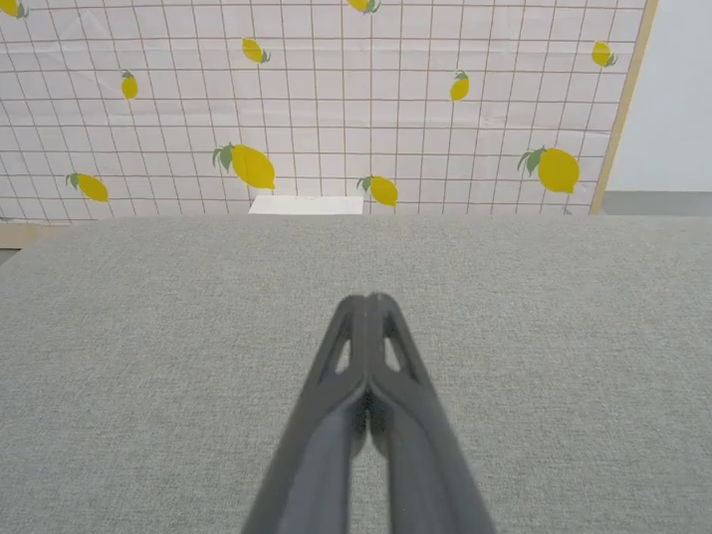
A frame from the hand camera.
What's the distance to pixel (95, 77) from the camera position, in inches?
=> About 34.2 inches.
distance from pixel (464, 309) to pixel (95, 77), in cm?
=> About 85.7 centimeters.
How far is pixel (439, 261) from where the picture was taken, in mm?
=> About 375 millimeters.
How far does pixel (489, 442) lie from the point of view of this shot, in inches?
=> About 9.3 inches.
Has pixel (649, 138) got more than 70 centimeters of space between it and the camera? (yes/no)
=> Yes.
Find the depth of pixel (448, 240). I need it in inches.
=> About 16.2 inches.
